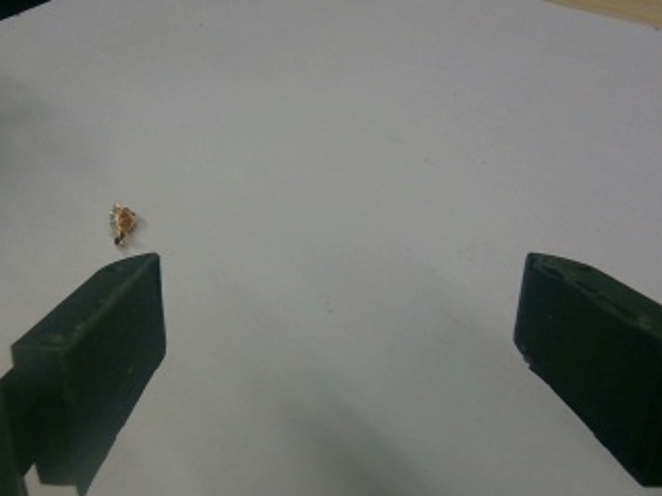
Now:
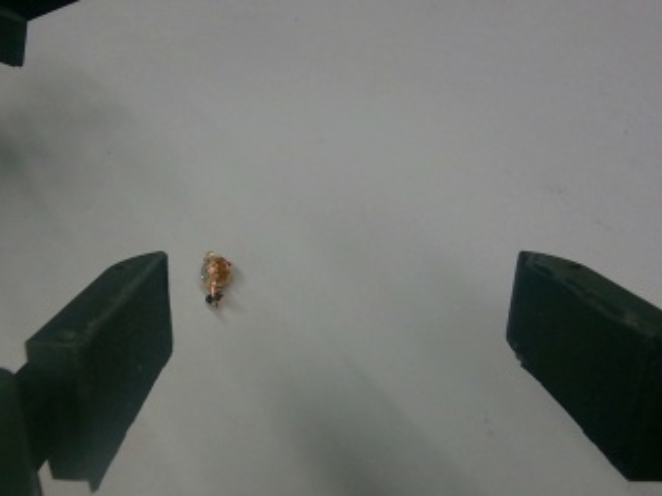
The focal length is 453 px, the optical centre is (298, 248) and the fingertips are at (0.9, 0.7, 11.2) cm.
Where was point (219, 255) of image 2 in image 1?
[124, 207]
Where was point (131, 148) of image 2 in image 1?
[56, 136]
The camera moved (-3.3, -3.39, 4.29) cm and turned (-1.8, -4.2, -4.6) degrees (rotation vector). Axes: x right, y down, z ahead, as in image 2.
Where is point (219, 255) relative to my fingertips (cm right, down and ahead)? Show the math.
In image 1: (124, 207)
Lens distortion: small
With the camera's turn undone = (124, 207) rotated by (1.8, 4.2, 4.6) degrees = (165, 182)
Disparity in y = 182 - 255 = -73 px
Pixels from centre = 182 - 248 = -66 px
Depth = (focal length * move down - pixels from centre * move ahead) / disparity = (453 * (-3.39) - (-66) * 4.29) / (-73) = (-1535.67 - (-283.14)) / (-73) = -1252.53 / (-73) = 17.2 cm
Right of the camera = (x - centre x) * depth / focal length = (219 - 298) * 17.2 / 453 = -3.0 cm
Down from the camera = (y - centre y) * depth / focal length = (255 - 248) * 17.2 / 453 = 0.3 cm
Offset = (right, down, depth) - fingertips = (-3.0, 0.3, 17.2) - (0.9, 0.7, 11.2) = (-3.9, -0.4, 6.0) cm
Is that point where the fingertips would close? no
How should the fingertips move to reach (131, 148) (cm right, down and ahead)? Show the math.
In image 1: (56, 136)
Lens distortion: small
With the camera's turn undone = (56, 136) rotated by (1.8, 4.2, 4.6) degrees = (105, 108)
Disparity in y = 108 - 148 = -40 px
Pixels from centre = 108 - 248 = -140 px
Depth = (focal length * move down - pixels from centre * move ahead) / disparity = (453 * (-3.39) - (-140) * 4.29) / (-40) = (-1535.67 - (-600.6)) / (-40) = -935.07 / (-40) = 23.4 cm
Right of the camera = (x - centre x) * depth / focal length = (131 - 298) * 23.4 / 453 = -8.6 cm
Down from the camera = (y - centre y) * depth / focal length = (148 - 248) * 23.4 / 453 = -5.2 cm
Offset = (right, down, depth) - fingertips = (-8.6, -5.2, 23.4) - (0.9, 0.7, 11.2) = (-9.5, -5.9, 12.2) cm
Is that point where the fingertips would close? no
